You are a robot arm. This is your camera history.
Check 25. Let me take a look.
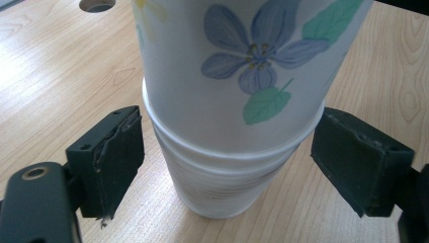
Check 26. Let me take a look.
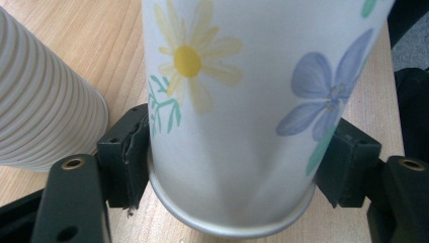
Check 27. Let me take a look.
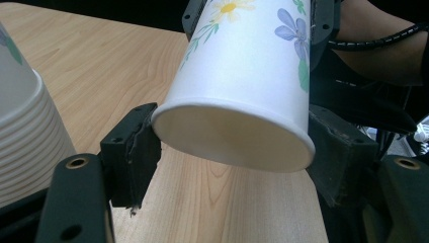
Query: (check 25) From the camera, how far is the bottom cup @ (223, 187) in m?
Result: 0.087 metres
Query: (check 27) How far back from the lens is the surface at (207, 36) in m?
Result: 0.073 metres
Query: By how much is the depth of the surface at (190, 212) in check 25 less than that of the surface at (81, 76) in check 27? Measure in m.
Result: 0.139 metres
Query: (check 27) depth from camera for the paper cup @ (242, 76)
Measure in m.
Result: 0.062 metres
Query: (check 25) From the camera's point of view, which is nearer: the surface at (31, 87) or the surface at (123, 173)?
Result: the surface at (123, 173)
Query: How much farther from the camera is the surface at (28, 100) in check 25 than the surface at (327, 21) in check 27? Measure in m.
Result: 0.115 metres
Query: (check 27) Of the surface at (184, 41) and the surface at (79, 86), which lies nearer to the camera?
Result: the surface at (79, 86)
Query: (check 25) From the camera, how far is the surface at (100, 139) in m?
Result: 0.071 metres
